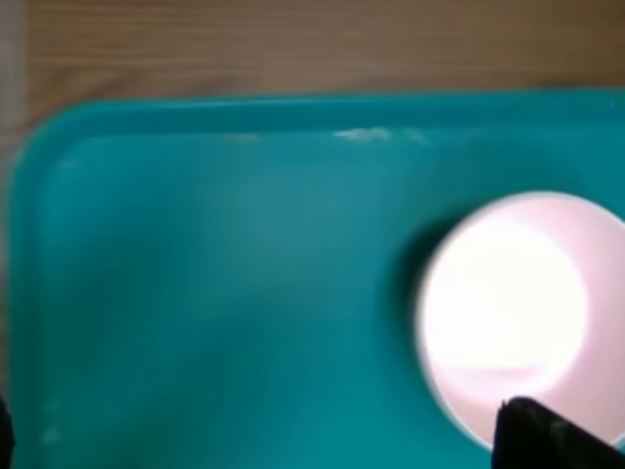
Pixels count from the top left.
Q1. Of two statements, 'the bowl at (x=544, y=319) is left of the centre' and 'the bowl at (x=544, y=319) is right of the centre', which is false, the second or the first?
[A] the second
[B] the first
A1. B

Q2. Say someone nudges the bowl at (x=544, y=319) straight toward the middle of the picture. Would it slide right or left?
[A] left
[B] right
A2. A

